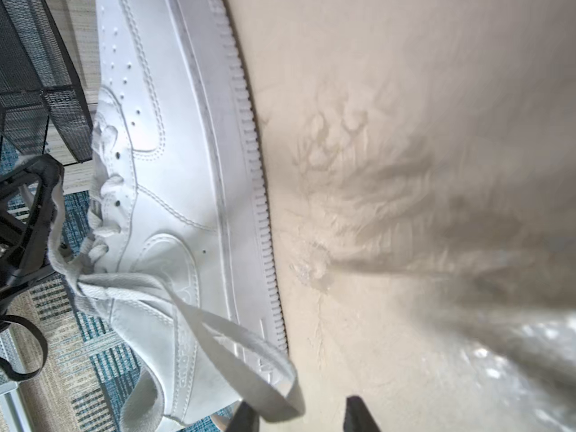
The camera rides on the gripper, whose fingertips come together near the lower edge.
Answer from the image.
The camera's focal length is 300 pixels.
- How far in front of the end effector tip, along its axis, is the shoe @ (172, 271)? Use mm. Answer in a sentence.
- Along where the gripper points, the separation between its tips and the shoe @ (172, 271) is 89 mm.
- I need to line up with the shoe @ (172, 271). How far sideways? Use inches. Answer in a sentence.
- The arm's lateral step to align the jaws with the shoe @ (172, 271) is 2.8 in left.
